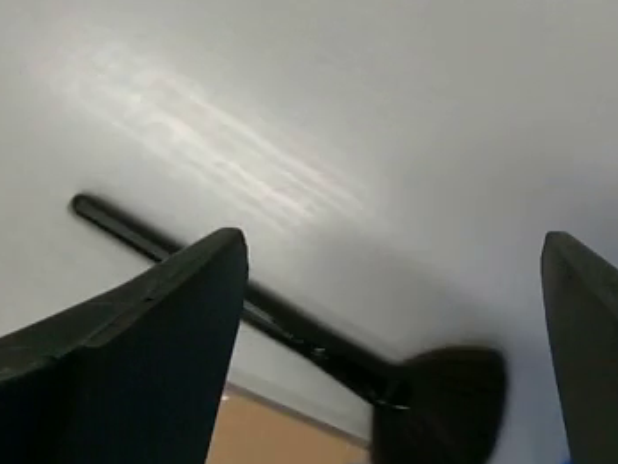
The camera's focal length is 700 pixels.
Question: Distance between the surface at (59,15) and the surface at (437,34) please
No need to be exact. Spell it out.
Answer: Fifteen centimetres.

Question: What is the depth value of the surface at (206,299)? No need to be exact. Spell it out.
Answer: Thirteen centimetres.

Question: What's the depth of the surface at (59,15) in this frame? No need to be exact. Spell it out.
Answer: Twenty-eight centimetres.

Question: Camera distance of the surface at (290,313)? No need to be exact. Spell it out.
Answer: Twenty-eight centimetres.

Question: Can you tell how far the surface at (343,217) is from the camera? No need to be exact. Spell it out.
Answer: Twenty-seven centimetres.

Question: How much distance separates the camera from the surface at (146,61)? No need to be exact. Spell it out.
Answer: Twenty-eight centimetres.

